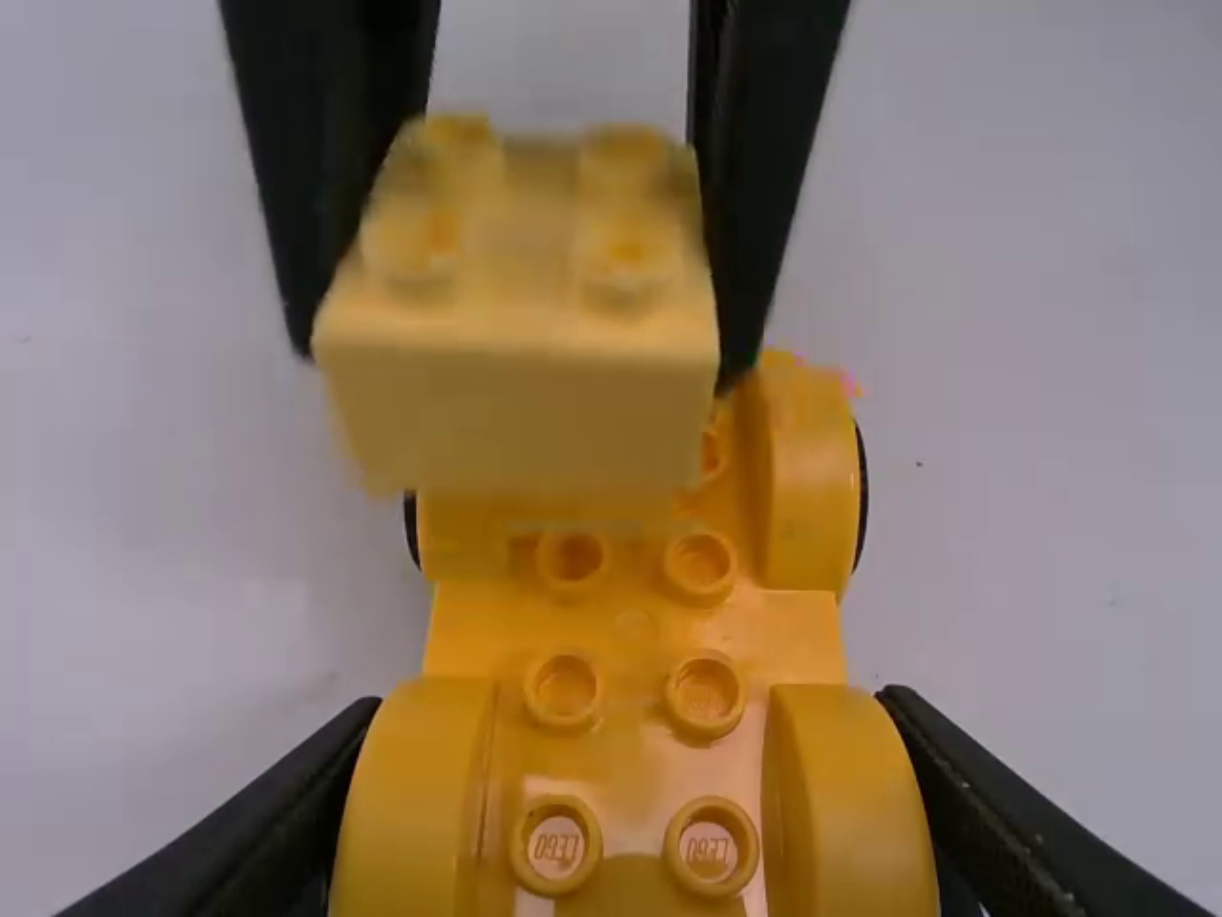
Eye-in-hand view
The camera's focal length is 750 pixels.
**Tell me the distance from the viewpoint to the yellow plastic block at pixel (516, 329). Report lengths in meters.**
0.062 m.

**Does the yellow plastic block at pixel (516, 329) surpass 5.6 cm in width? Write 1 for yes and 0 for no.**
0

